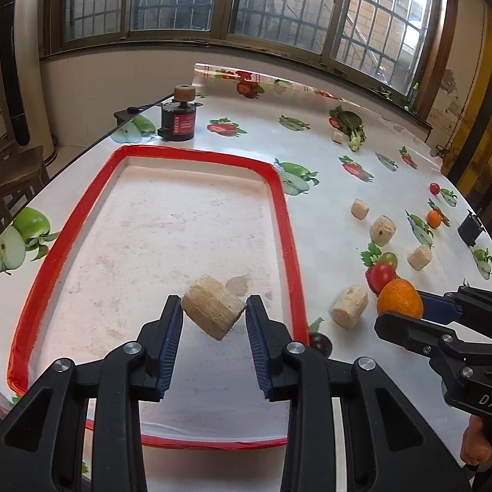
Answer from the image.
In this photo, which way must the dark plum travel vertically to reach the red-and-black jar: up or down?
up
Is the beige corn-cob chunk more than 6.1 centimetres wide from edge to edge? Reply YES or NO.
NO
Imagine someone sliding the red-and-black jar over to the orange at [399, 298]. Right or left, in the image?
right
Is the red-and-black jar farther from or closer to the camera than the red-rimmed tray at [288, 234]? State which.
farther
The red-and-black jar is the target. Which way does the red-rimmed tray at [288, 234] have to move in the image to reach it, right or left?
left
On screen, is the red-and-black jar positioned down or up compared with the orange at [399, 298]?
up
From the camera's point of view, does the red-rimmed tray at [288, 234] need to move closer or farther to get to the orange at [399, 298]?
closer
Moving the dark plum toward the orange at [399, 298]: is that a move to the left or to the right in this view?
right
